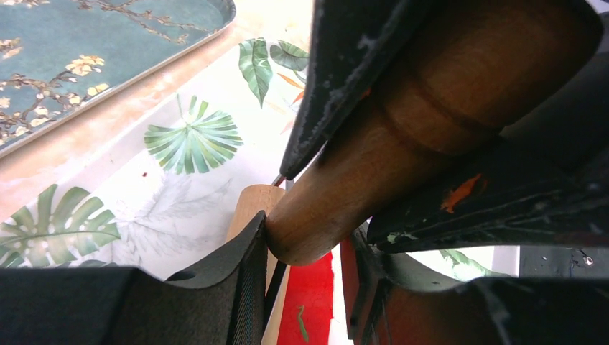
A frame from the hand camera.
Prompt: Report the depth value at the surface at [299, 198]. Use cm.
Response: 10.1 centimetres.

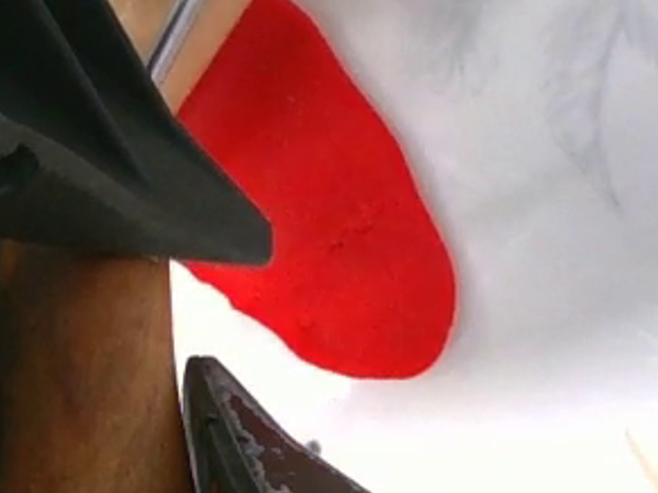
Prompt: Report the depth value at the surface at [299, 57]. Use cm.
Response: 23.4 centimetres.

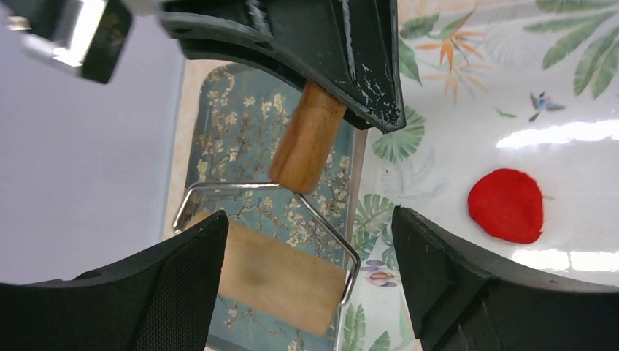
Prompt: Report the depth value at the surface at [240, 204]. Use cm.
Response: 48.8 centimetres.

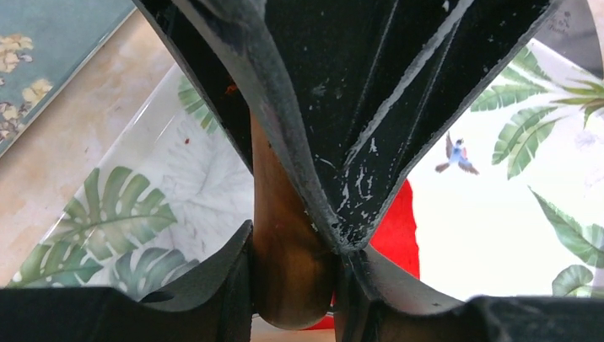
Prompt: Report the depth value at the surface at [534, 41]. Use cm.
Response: 28.5 centimetres.

